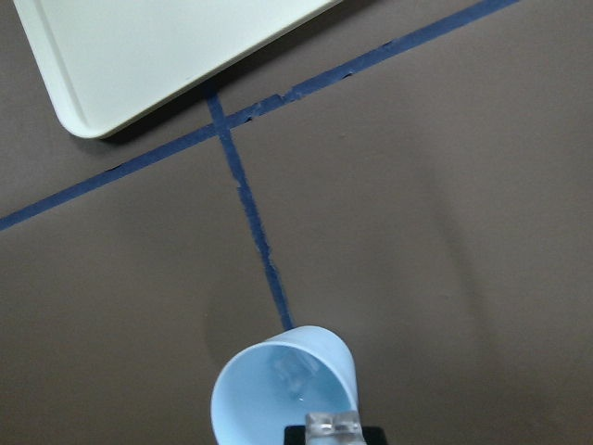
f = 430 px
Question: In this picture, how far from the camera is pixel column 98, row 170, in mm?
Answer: It's roughly 341 mm from the lens.

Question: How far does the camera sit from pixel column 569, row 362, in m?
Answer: That's 0.260 m.

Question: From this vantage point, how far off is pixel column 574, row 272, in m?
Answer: Maybe 0.260 m.

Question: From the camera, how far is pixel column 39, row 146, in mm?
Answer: That's 355 mm.

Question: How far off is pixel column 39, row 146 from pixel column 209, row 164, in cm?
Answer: Roughly 15.5 cm.

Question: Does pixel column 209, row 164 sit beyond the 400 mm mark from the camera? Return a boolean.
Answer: false

